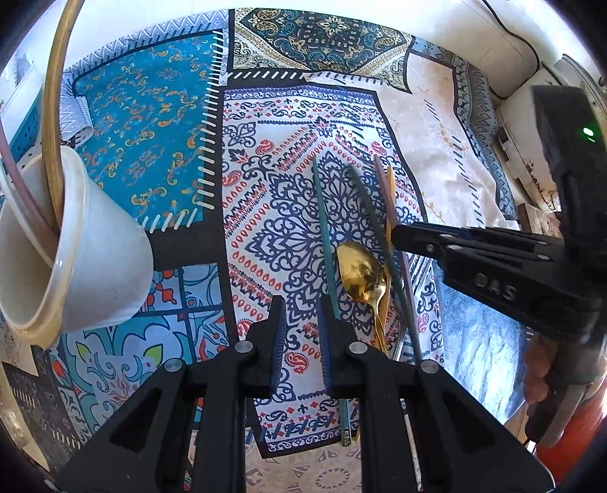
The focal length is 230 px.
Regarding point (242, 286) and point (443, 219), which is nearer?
point (242, 286)

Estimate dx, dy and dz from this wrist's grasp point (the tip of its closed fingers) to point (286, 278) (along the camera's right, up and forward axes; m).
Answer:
(-0.012, 0.012, 0.027)

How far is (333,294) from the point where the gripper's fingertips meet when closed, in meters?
0.036

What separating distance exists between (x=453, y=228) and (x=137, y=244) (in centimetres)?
21.4

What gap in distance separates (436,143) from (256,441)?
0.347m

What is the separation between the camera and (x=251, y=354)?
7.4 cm

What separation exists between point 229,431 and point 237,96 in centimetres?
24.5

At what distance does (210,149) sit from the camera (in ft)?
0.544

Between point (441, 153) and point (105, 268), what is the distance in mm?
320

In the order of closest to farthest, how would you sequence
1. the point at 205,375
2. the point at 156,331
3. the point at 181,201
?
the point at 205,375, the point at 156,331, the point at 181,201

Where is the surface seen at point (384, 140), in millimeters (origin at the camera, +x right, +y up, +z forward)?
(82, 106, 211)

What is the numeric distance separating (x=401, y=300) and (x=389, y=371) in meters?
0.116

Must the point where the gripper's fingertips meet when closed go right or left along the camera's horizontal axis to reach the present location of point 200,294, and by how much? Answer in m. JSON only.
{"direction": "left", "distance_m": 0.069}

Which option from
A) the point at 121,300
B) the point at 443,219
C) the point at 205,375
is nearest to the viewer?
the point at 205,375

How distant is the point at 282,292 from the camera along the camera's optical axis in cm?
15.5

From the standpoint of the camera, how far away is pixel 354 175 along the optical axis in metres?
0.190

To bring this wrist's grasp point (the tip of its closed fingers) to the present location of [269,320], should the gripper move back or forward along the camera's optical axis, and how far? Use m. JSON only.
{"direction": "back", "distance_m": 0.035}

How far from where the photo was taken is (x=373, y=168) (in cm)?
19.6

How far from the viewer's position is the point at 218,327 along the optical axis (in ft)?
0.456

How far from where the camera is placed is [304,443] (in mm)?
128

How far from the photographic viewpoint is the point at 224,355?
72 mm

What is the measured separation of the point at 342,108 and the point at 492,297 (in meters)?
0.216

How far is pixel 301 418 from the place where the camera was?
0.134m

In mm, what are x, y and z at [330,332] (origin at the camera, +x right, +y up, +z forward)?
(11, -36, 89)

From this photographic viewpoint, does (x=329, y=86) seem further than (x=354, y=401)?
Yes

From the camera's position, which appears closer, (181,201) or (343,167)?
(181,201)

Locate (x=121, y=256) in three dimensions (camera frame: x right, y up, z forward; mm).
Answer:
(-95, -6, 94)
